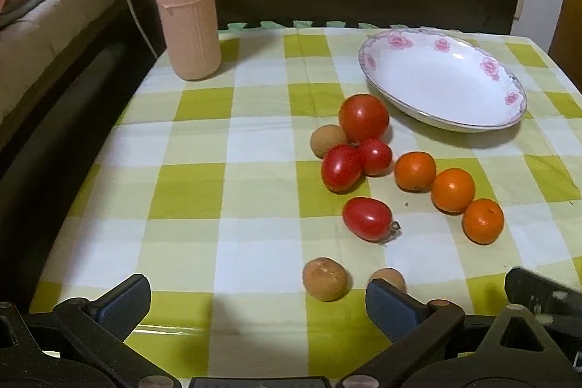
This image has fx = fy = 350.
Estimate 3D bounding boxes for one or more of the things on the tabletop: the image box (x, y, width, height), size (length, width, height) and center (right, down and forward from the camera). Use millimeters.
brown round fruit: [302, 257, 47, 45]; [27, 21, 21]; [20, 52, 201] mm
orange tomato: [462, 199, 42, 46]; [28, 28, 24]; [140, 21, 227] mm
red tomato: [342, 197, 58, 45]; [36, 22, 21]; [52, 20, 229] mm
orange tomato: [431, 168, 44, 46]; [33, 24, 27]; [121, 1, 241] mm
orange tomato: [394, 152, 42, 39]; [29, 19, 28]; [93, -14, 253] mm
red tomato: [321, 144, 41, 48]; [29, 26, 26]; [38, -16, 255] mm
red tomato: [358, 137, 35, 39]; [25, 21, 22]; [65, -27, 267] mm

